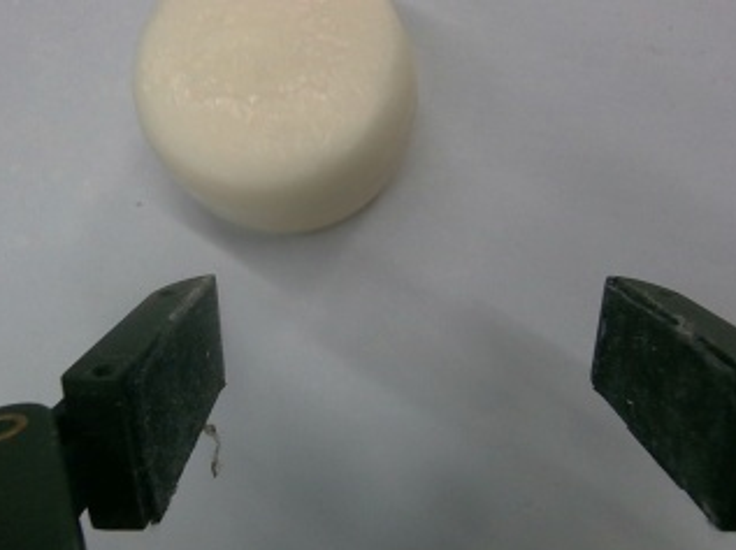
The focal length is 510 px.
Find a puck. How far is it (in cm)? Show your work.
Position in the image: (277, 105)
Opposite edges: (140, 117), (412, 117)
Span in the image = 412 - 140 = 272 px
Actual span ≈ 5.9 cm
Distance = focal length · actual span / span in the image = 510 · 5.9 / 272 = 11.1 cm
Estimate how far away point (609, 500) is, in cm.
12.0
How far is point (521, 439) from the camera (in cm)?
12.4
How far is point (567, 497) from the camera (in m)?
0.12
